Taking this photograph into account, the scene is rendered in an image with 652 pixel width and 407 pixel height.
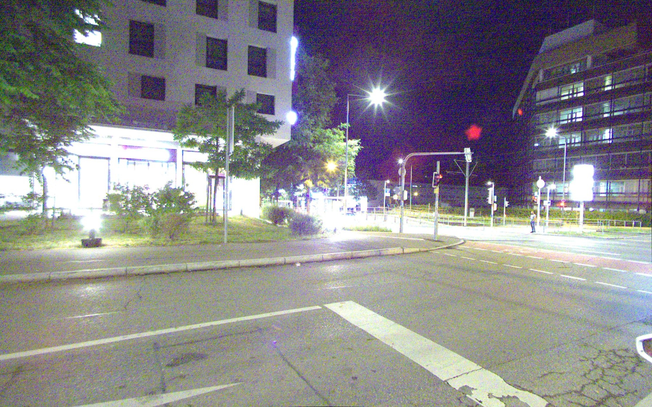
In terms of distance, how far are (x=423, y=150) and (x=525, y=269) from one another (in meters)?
16.2

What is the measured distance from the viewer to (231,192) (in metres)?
20.8

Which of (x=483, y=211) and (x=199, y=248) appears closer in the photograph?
(x=199, y=248)

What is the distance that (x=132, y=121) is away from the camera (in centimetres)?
1592

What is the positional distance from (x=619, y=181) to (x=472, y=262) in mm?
55438

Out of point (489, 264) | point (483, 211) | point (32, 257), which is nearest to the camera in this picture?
point (32, 257)

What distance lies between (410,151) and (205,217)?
1400 centimetres

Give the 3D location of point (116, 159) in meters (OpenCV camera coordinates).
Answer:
(-11.68, -2.44, 18.40)

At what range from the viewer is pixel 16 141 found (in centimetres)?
832

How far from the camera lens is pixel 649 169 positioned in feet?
148

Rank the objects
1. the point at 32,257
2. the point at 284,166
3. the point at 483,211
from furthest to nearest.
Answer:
the point at 483,211 → the point at 284,166 → the point at 32,257

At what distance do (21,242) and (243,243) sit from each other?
4.95 meters

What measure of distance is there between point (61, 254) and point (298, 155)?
24006 mm

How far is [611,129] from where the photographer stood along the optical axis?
49.4 metres

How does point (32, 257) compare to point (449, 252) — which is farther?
point (449, 252)

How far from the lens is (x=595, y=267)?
848 cm

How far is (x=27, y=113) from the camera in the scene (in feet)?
29.7

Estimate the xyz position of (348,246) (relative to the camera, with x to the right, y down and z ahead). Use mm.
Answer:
(581, 1132, 9739)

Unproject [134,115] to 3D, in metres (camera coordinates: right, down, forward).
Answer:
(-10.73, -4.81, 18.48)

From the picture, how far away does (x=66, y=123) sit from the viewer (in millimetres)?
9795

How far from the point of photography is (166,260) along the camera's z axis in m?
6.88

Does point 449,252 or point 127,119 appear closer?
point 449,252

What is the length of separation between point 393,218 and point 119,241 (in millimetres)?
35555
